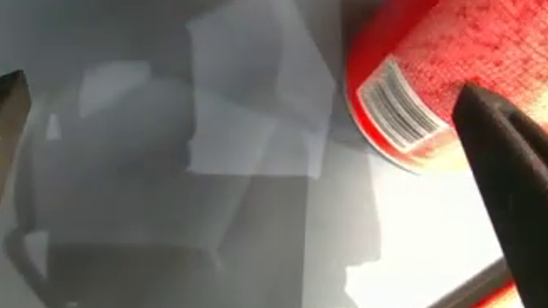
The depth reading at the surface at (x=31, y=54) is 181 millimetres.
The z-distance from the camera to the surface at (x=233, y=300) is 177 millimetres.
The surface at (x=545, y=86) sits 129 millimetres from the camera.
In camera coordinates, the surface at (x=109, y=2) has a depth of 189 millimetres.
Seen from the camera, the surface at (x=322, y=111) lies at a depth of 195 millimetres.
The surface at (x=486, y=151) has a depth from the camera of 120 millimetres.
